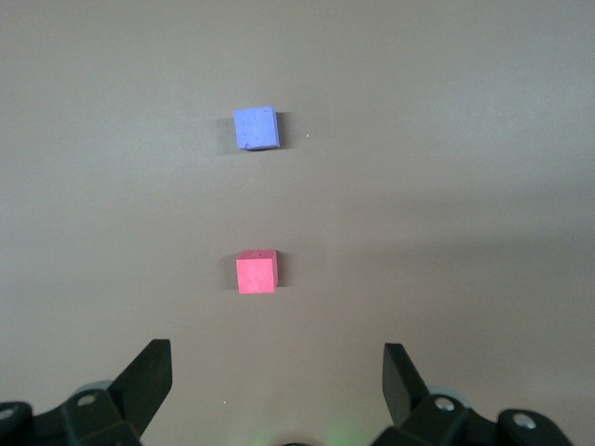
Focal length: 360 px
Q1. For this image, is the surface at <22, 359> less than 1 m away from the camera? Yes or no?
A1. yes

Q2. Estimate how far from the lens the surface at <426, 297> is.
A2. ~0.652 m

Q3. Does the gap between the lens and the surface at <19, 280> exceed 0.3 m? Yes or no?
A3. yes

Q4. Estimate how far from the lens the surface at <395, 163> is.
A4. ~0.614 m

